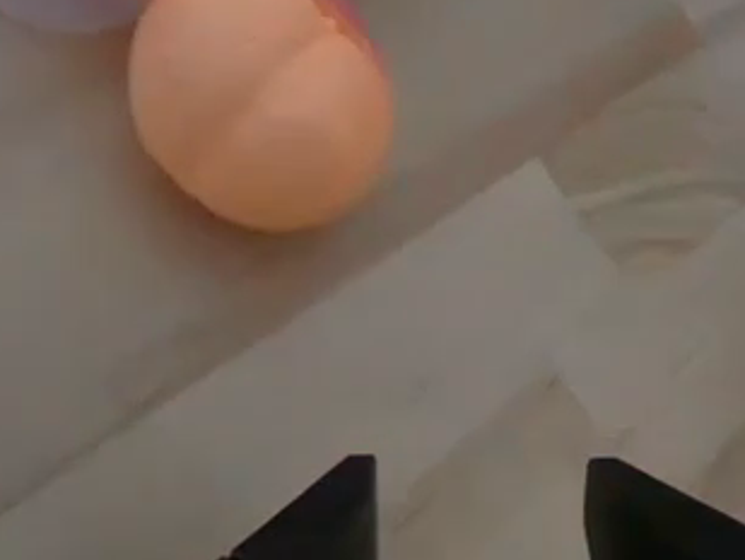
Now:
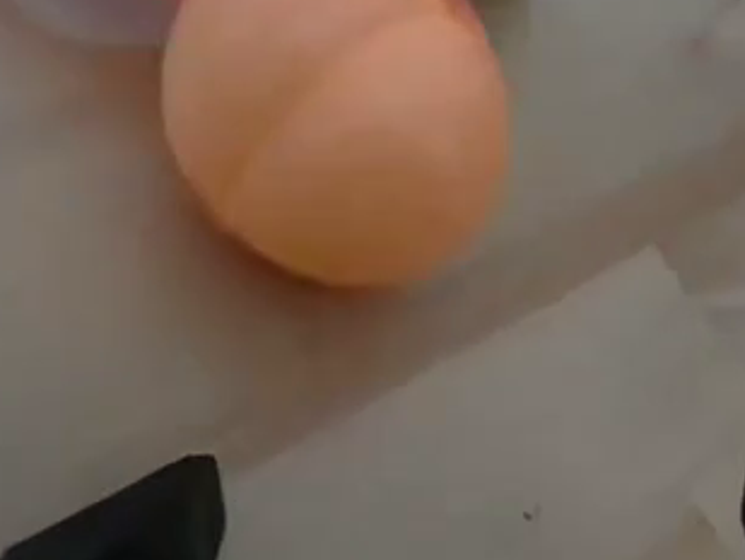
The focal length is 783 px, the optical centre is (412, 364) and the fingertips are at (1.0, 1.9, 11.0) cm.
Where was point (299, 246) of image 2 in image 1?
[245, 209]
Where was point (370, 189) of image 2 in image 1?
[285, 174]
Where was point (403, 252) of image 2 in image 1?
[317, 209]
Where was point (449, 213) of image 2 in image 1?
[348, 180]
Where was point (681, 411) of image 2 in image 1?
[548, 297]
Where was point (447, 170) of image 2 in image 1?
[348, 145]
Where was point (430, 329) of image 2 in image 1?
[349, 249]
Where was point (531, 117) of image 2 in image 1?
[437, 48]
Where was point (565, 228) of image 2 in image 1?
[461, 150]
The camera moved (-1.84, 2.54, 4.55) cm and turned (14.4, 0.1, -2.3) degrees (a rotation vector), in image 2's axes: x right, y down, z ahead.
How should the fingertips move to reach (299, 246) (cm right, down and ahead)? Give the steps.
Match in image 1: (245, 209)
Lens distortion: small
With the camera's turn undone = (245, 209) rotated by (-14.4, -0.1, 2.3) degrees = (249, 401)
Shift in y = 401 - 246 = 155 px
Pixels from centre = 401 - 364 = 37 px
Depth = (focal length · move down - pixels from centre · move ahead) / shift = (783 · 2.54 - 37 · 4.55) / 155 = (1988.82 - 168.35) / 155 = 1820.47 / 155 = 11.7 cm
Right of the camera = (x - centre x) · depth / focal length = (299 - 412) · 11.7 / 783 = -1.7 cm
Down from the camera = (y - centre y) · depth / focal length = (246 - 364) · 11.7 / 783 = -1.8 cm
Offset = (right, down, depth) - fingertips = (-1.7, -1.8, 11.7) - (1.0, 1.9, 11.0) = (-2.7, -3.7, 0.7) cm
Would closing now pinch that exact spot? no
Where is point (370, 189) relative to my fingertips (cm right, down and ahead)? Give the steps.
Match in image 1: (285, 174)
Lens distortion: small
With the camera's turn undone = (285, 174) rotated by (-14.4, -0.1, 2.3) degrees = (291, 370)
Shift in y = 370 - 189 = 181 px
Pixels from centre = 370 - 364 = 6 px
Depth = (focal length · move down - pixels from centre · move ahead) / shift = (783 · 2.54 - 6 · 4.55) / 181 = (1988.82 - 27.3) / 181 = 1961.52 / 181 = 10.8 cm
Right of the camera = (x - centre x) · depth / focal length = (370 - 412) · 10.8 / 783 = -0.6 cm
Down from the camera = (y - centre y) · depth / focal length = (189 - 364) · 10.8 / 783 = -2.4 cm
Offset = (right, down, depth) - fingertips = (-0.6, -2.4, 10.8) - (1.0, 1.9, 11.0) = (-1.6, -4.3, -0.2) cm
Would closing now pinch that exact spot? no
